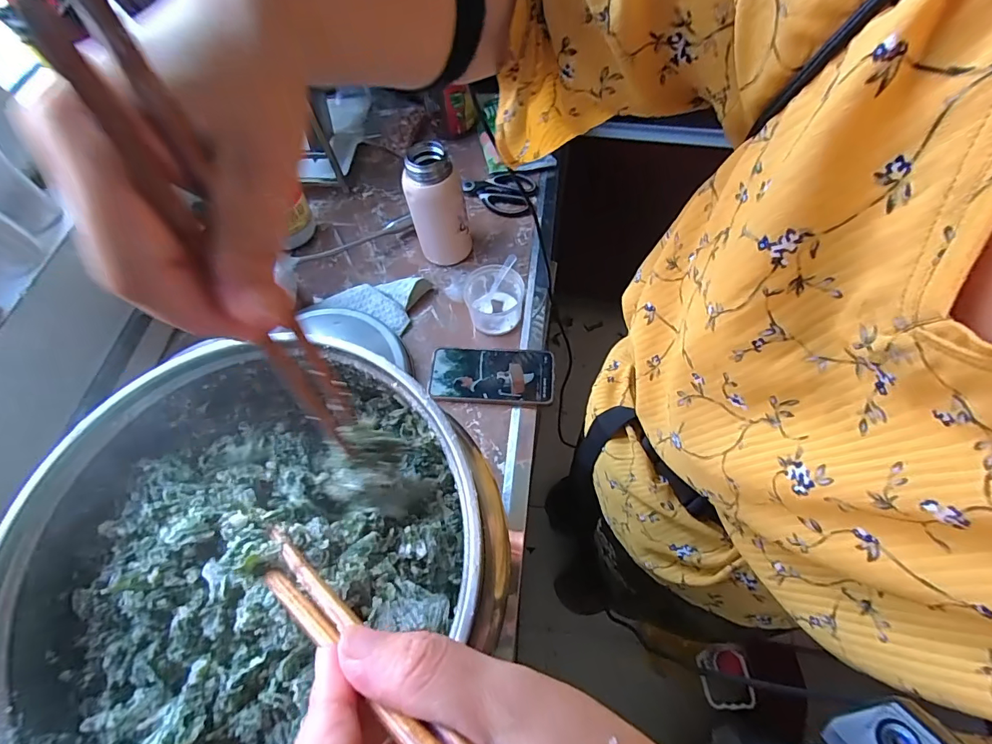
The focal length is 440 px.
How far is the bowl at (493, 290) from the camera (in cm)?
60.8
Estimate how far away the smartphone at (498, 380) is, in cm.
58.4
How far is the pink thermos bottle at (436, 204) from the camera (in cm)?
62.2
